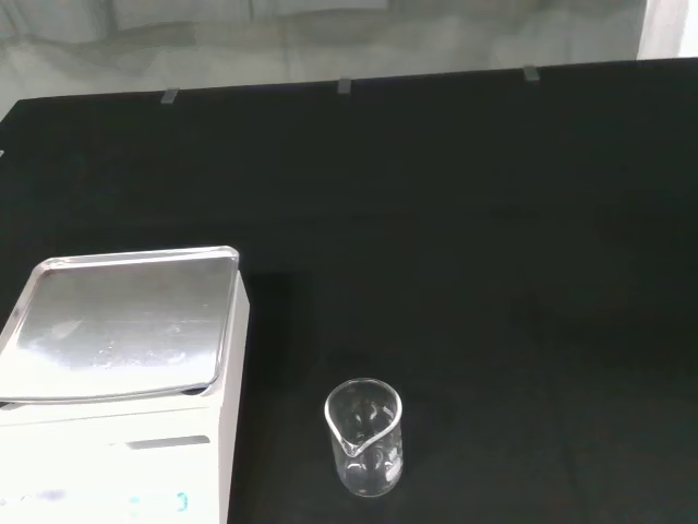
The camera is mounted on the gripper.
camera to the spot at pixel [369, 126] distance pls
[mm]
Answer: 876
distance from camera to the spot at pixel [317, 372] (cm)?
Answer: 57.9
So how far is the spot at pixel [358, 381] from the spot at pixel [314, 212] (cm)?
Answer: 30.9
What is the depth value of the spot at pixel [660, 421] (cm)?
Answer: 51.9
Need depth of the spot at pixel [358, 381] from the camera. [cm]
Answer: 47.8
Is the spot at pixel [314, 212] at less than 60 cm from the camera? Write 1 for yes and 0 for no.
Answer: 0
